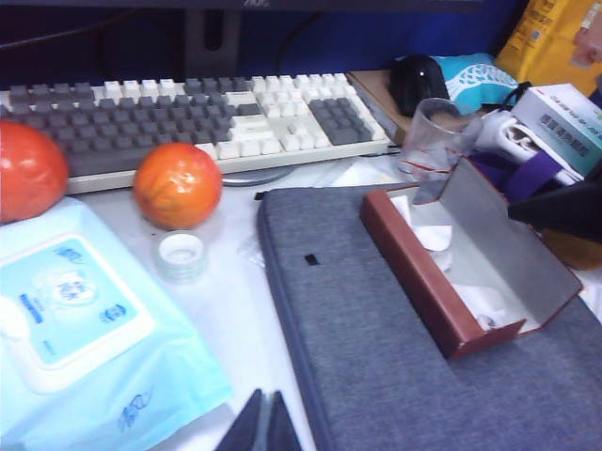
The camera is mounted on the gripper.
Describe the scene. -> A cluttered desk holds a grey and white keyboard below a monitor, with two reddish round fruits in front of it. A light blue pack of wipes lies on the left, and an open brown case sits on a dark grey fabric item on the right. More odds and ends, including a clear plastic cup and some boxes, are piled at the upper right.
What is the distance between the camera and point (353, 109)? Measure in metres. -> 0.547 m
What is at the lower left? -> A light blue pack of wipes
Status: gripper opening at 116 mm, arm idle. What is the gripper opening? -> The gripper opening is 116 mm.
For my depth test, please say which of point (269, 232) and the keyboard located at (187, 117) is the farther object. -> the keyboard located at (187, 117)
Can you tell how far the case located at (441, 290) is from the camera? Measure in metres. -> 0.331 m
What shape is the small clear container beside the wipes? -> It is round, like a short cylinder.
